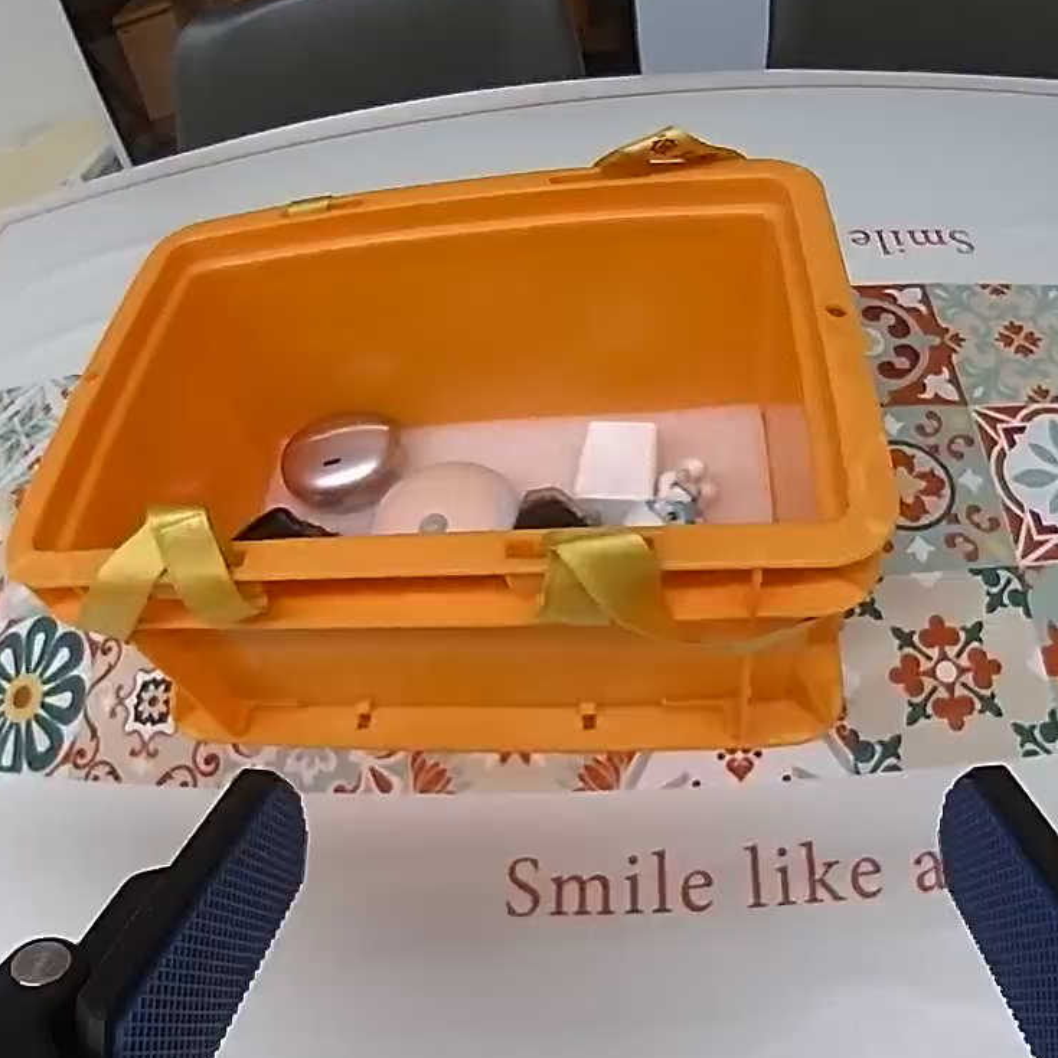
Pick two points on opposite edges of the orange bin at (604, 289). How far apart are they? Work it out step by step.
Real span ≈ 23.1 cm
Opposite edges: (440, 185), (458, 747)
Span in the image = √((458 − 440)² + (747 − 185)²) = 562 px
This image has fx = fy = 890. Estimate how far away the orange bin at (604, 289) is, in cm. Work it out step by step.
Distance from the camera = focal length × real span / span in the image = 890 × 23.1 / 562 = 36.6 cm
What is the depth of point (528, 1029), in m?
0.294
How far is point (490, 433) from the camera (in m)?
0.442
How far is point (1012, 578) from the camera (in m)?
0.383
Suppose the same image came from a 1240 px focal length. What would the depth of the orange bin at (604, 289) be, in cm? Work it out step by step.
Distance from the camera = focal length × real span / span in the image = 1240 × 23.1 / 562 = 51.0 cm
